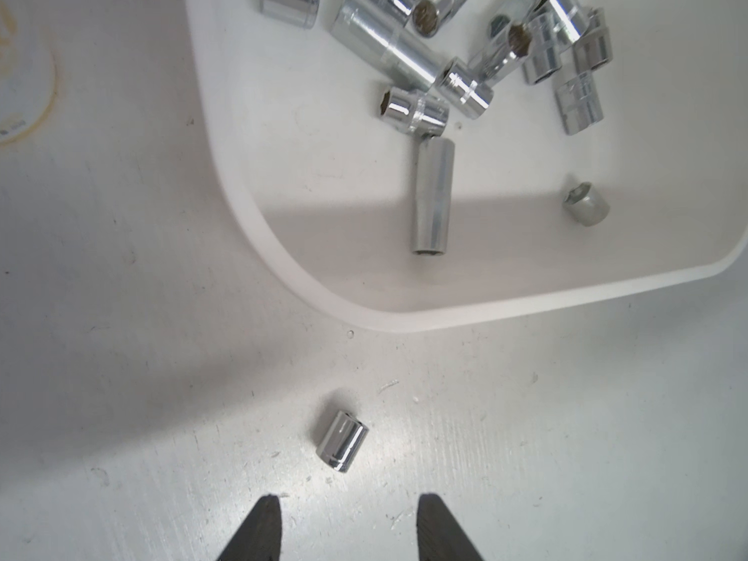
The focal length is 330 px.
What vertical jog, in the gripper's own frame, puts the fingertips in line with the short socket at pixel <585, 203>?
up: 51mm
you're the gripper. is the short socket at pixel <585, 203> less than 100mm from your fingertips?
no
